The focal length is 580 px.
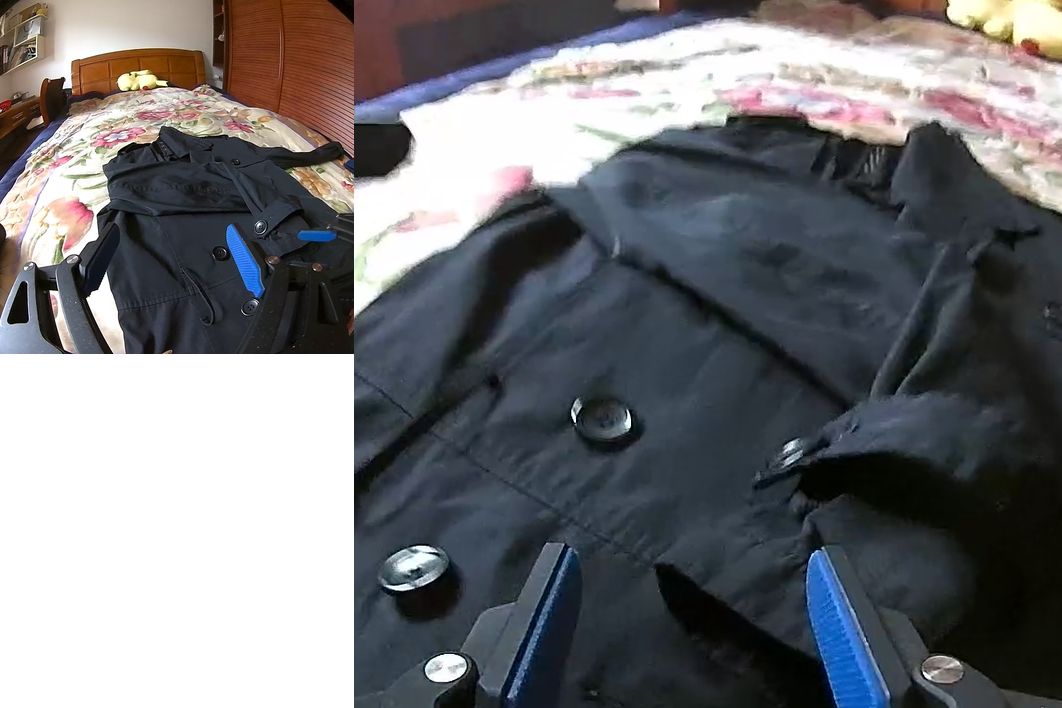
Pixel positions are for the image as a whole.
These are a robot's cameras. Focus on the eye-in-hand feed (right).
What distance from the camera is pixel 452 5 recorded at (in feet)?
3.615

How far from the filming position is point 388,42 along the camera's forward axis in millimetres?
1002

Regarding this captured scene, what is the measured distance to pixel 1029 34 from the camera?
1.164m

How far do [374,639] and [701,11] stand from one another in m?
1.443

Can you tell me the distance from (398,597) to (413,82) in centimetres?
129.3

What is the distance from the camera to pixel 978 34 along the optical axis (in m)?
1.250

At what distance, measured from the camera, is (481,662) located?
74 millimetres

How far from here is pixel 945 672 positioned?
0.072 metres

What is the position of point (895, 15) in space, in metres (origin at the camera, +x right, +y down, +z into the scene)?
(0.521, -0.958, 1.382)

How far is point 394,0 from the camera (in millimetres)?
963

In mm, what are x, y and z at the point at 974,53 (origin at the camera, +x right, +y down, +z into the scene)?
(647, -747, 1186)

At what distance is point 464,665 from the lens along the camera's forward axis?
0.070 m

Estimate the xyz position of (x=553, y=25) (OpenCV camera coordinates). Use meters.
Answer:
(-0.413, -0.917, 1.395)

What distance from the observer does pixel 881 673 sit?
7.4 centimetres
